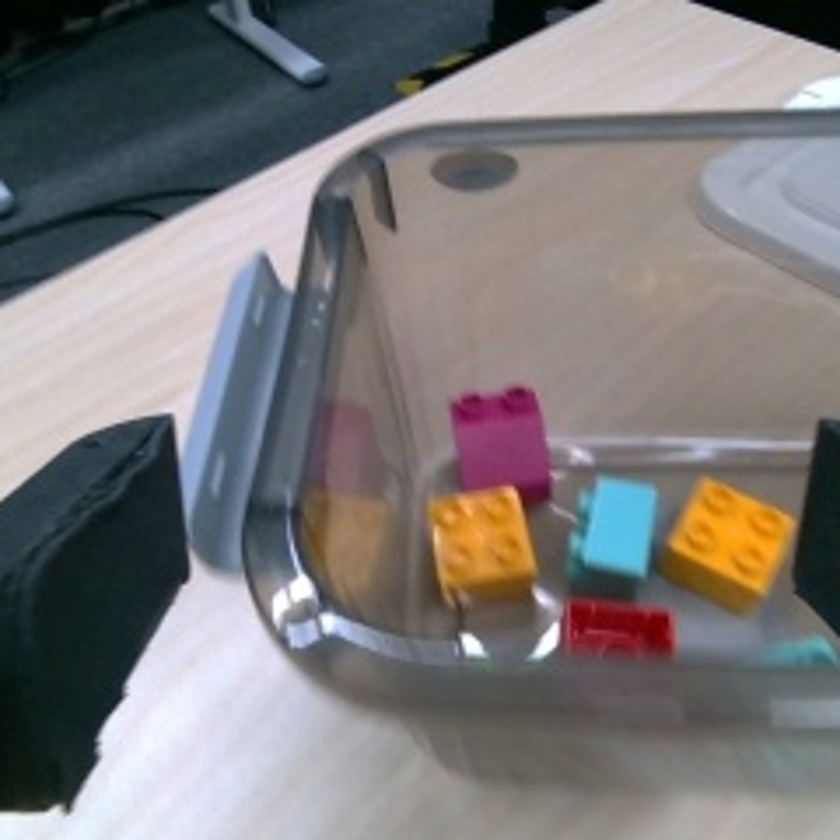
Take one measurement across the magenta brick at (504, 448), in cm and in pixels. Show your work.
Physical size ≈ 3.1 cm
Opposite edges: (460, 455), (546, 442)
Size in the image = √((546 − 460)² + (455 − 442)²) = 87 px
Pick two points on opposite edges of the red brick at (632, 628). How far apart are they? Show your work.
Physical size ≈ 3.2 cm
Opposite edges: (565, 628), (673, 628)
Size in the image = 673 − 565 = 108 px
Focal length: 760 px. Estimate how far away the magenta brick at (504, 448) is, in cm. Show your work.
Depth = focal length × physical size ÷ size in the image = 760 × 3.1 ÷ 87 = 27.1 cm
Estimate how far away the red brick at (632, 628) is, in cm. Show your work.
Depth = focal length × physical size ÷ size in the image = 760 × 3.2 ÷ 108 = 22.5 cm
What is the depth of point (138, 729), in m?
0.244
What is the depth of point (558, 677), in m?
0.119
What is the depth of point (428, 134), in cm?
21.4
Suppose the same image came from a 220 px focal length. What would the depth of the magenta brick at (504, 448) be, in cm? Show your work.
Depth = focal length × physical size ÷ size in the image = 220 × 3.1 ÷ 87 = 7.8 cm
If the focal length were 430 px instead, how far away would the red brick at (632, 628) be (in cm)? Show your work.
Depth = focal length × physical size ÷ size in the image = 430 × 3.2 ÷ 108 = 12.7 cm
